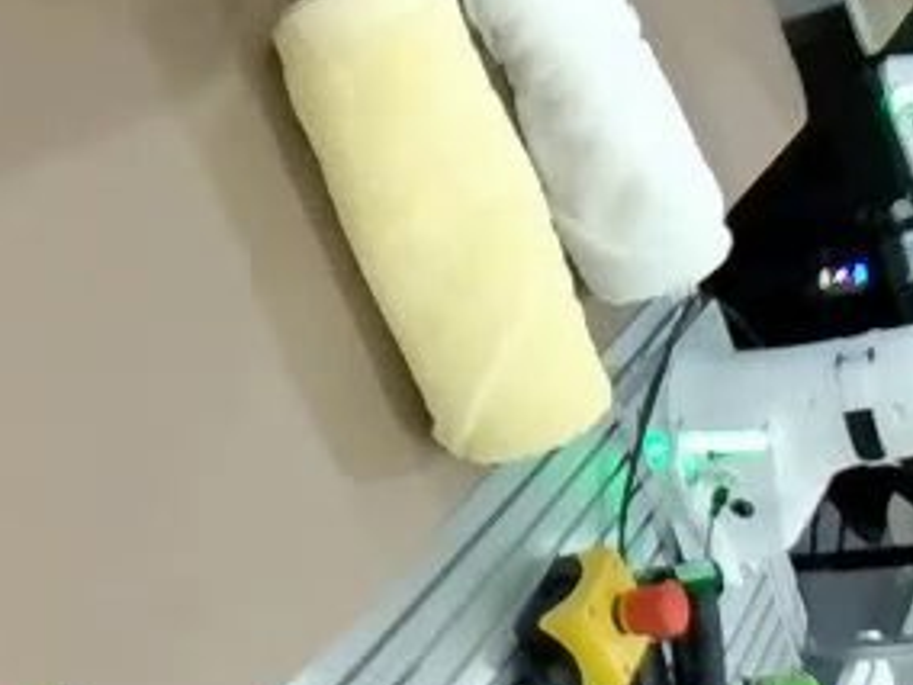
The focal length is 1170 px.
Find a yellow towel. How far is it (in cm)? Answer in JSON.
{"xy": [400, 114], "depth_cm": 44.8}
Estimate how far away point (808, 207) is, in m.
2.042
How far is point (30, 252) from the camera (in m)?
0.370
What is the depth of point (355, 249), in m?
0.483
